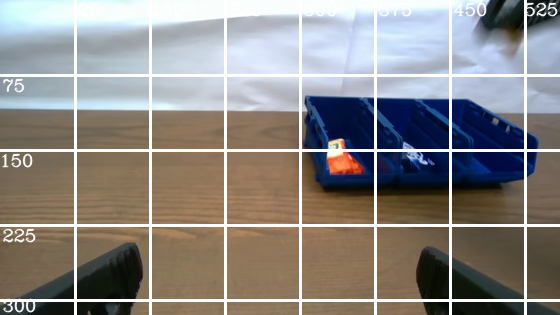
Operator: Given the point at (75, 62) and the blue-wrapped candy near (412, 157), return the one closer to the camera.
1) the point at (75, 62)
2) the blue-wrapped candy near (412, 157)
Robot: 2)
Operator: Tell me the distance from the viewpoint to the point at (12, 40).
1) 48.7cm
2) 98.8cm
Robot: 1)
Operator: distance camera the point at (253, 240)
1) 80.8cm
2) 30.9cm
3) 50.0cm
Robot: 2)
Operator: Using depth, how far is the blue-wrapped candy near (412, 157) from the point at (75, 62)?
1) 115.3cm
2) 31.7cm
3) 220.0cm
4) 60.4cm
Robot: 4)
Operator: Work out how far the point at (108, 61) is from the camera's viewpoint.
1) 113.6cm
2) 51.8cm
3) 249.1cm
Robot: 2)
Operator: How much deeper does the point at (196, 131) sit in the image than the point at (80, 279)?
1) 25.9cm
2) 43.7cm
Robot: 2)
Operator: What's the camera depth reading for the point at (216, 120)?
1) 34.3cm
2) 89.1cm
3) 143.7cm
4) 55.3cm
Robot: 4)
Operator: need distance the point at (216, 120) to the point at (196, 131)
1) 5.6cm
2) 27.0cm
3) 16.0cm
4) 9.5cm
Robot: 1)
